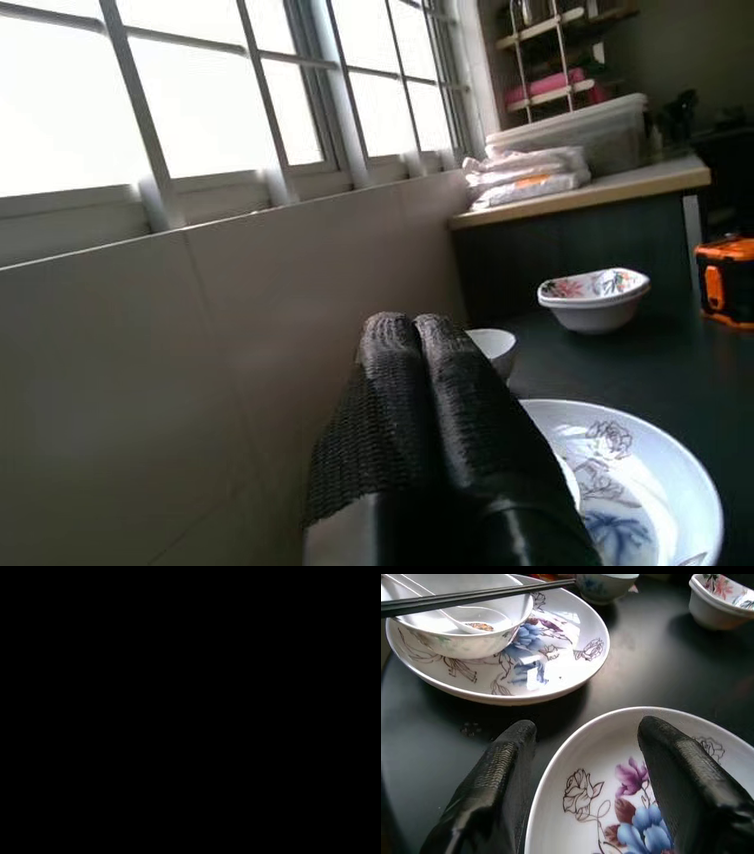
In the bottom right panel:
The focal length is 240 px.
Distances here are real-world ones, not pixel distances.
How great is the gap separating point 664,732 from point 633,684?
0.19 meters

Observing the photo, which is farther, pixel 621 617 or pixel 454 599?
pixel 621 617

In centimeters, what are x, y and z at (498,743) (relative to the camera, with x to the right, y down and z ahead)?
(-2.3, 1.0, 7.7)

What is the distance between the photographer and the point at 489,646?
20.5 centimetres

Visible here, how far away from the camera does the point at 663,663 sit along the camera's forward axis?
0.31 metres

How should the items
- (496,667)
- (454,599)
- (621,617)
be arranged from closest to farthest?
(454,599) → (496,667) → (621,617)

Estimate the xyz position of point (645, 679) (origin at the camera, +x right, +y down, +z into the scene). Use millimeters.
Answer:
(94, -39, 282)

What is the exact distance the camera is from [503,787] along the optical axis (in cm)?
6.0

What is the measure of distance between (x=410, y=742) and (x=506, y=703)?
0.255 feet

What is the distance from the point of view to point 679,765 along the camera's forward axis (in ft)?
0.22

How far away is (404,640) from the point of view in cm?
20.1

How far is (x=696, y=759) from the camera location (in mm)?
66

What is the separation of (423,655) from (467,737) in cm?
8.5

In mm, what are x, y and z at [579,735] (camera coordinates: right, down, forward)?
(9, 16, 163)

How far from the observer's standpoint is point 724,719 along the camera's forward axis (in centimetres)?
26.5

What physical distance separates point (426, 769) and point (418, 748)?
0.02 meters

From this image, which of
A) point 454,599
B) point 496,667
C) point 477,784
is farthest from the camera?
point 496,667

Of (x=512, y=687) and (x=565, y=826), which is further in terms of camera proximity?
(x=512, y=687)

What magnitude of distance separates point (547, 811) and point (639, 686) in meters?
0.18

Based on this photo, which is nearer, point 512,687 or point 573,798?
point 573,798

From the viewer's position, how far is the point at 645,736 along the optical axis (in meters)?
0.10

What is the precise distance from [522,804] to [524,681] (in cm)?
16.7

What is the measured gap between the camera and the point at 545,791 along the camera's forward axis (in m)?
0.14
